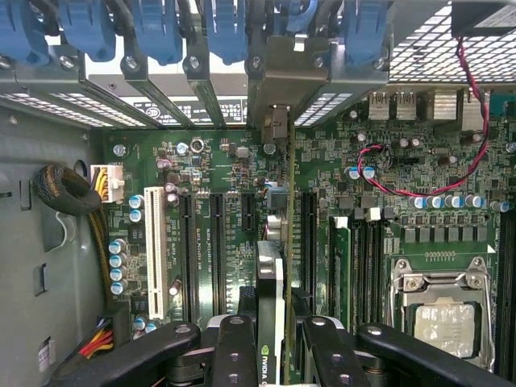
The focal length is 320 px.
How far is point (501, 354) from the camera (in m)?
0.23
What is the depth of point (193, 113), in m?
0.17
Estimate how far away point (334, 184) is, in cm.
21.8
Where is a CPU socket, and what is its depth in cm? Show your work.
Pixel: (441, 308)
Opposite edges: (388, 314), (490, 313)
Apparent size = √((490 - 388)² + (314 - 313)²) = 102 px
Physical size ≈ 7.3 cm
Depth = focal length × physical size / apparent size = 320 × 7.3 / 102 = 22.9 cm
